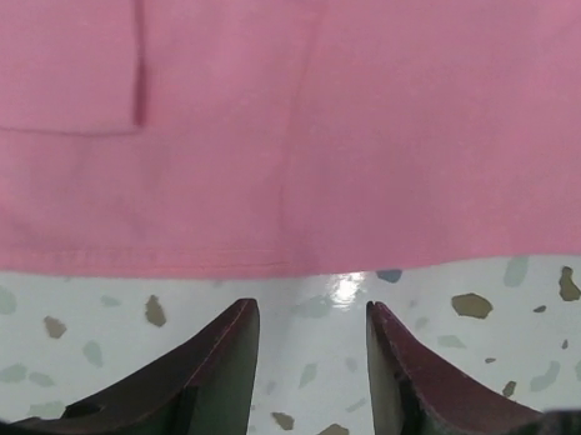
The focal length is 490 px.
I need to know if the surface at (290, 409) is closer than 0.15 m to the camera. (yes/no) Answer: No.
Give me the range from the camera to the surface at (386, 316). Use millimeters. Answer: 122
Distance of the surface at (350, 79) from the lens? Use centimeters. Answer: 19.2
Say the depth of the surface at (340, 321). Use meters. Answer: 0.222
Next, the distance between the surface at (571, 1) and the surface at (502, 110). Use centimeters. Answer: 4.8
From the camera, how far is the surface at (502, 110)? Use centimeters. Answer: 19.5
